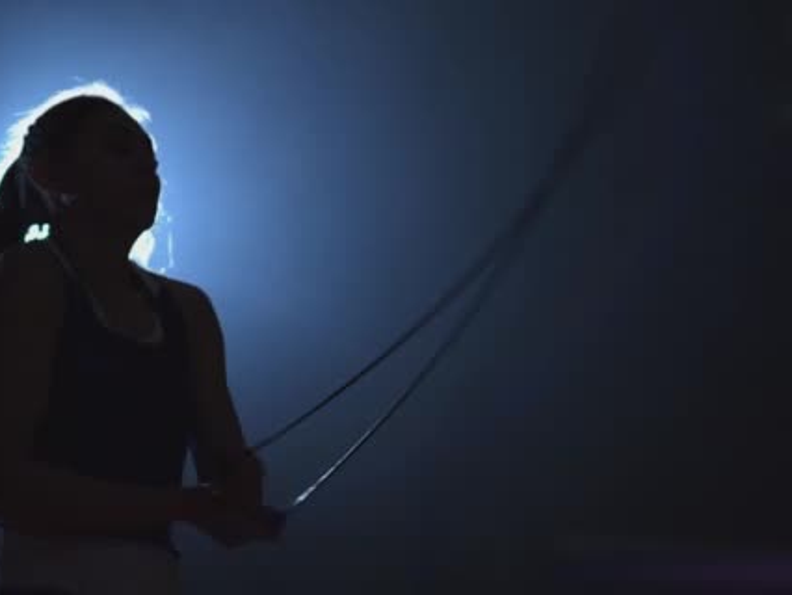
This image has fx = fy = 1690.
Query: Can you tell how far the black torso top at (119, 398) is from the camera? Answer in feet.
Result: 8.4 feet
